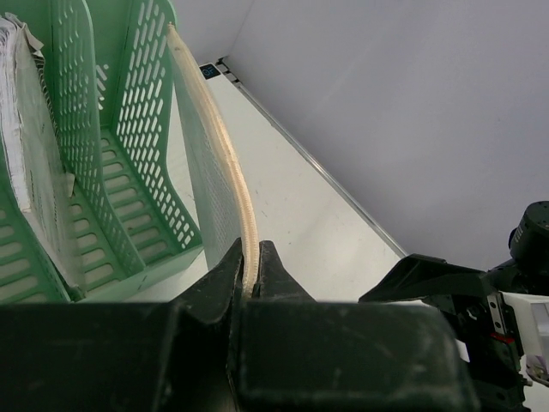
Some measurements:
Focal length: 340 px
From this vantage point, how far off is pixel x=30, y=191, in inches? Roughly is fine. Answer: about 8 in
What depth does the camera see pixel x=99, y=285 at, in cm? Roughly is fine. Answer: about 42 cm
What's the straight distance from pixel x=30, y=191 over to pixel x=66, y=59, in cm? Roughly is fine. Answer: about 20 cm
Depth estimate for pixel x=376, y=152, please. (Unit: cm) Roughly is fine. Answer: about 70 cm
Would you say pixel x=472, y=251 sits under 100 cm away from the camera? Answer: yes
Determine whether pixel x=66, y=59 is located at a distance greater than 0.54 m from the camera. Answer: no
